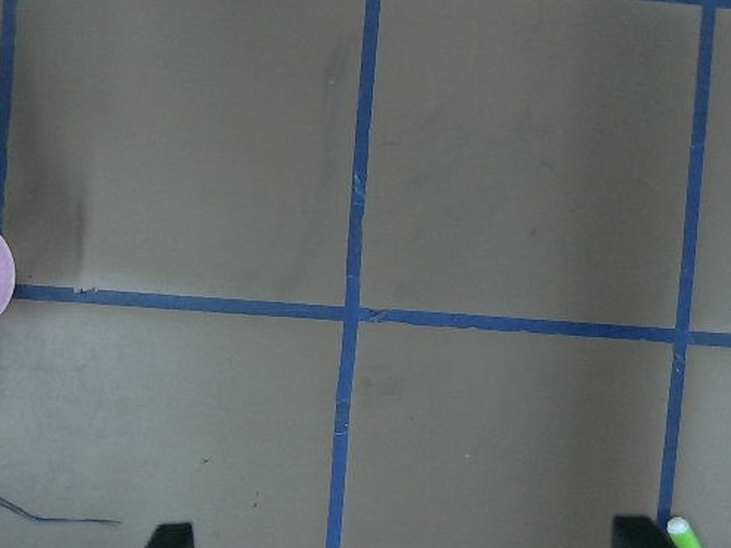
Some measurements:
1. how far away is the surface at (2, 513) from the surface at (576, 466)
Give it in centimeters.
I get 40.6 cm.
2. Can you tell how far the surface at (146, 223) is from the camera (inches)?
Depth: 18.4 in.
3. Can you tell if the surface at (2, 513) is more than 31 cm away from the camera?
yes
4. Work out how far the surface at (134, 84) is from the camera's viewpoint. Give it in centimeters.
It's about 46.5 cm away.
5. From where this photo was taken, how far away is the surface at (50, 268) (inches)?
About 18.3 in from the camera.
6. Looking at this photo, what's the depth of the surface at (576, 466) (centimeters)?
The surface at (576, 466) sits about 49.5 cm away.
